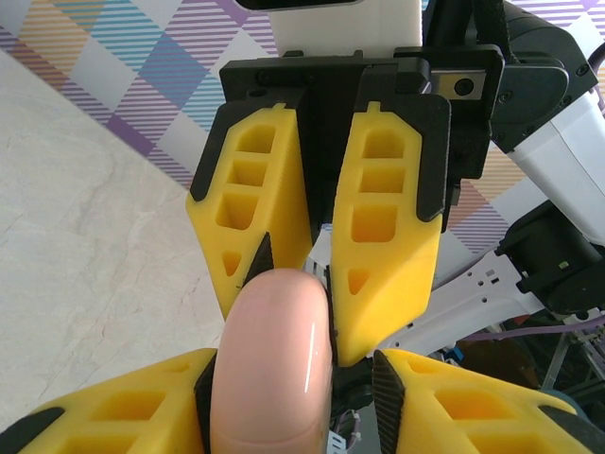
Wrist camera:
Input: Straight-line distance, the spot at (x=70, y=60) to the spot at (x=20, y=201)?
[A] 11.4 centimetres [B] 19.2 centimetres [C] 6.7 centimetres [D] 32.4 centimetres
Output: D
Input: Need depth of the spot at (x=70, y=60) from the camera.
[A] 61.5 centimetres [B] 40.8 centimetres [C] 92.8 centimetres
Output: A
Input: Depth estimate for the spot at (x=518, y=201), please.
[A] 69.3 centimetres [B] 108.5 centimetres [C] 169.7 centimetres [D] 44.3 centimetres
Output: A
